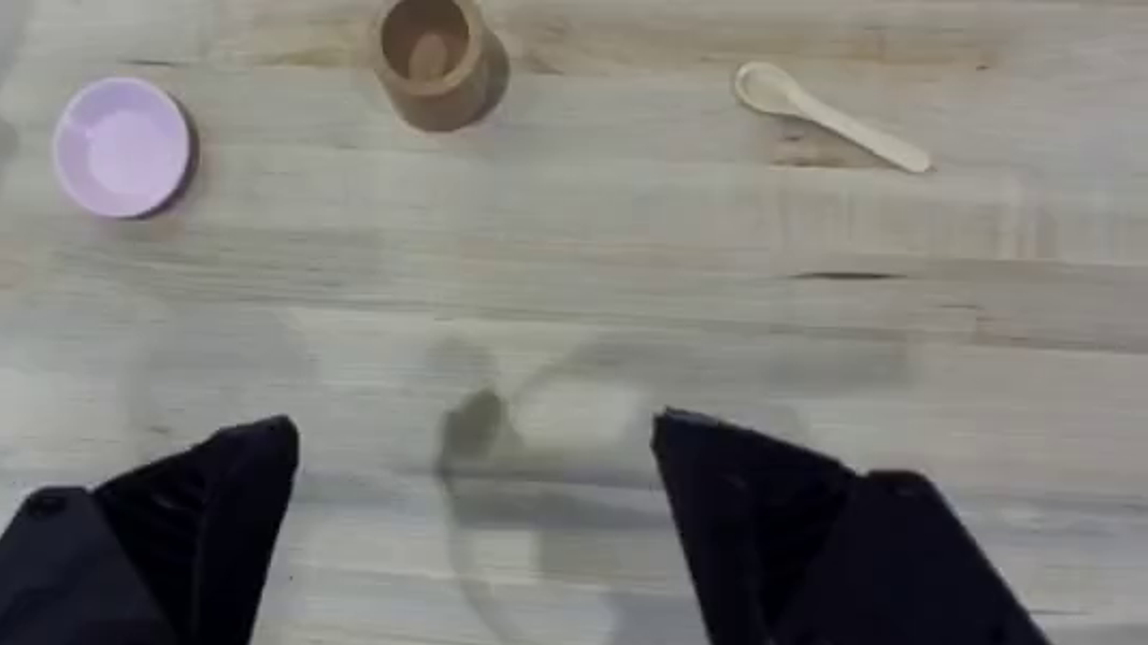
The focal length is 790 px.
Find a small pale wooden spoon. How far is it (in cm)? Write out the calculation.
Location: (828, 115)
Edge pixels: (735, 73), (927, 169)
Span in pixels = √((927 - 735)² + (169 - 73)²) = 215 px
Real span ≈ 11.3 cm
Depth = focal length · real span / span in pixels = 790 · 11.3 / 215 = 41.5 cm
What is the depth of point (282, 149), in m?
0.45
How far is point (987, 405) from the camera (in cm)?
41.6
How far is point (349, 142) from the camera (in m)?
0.44
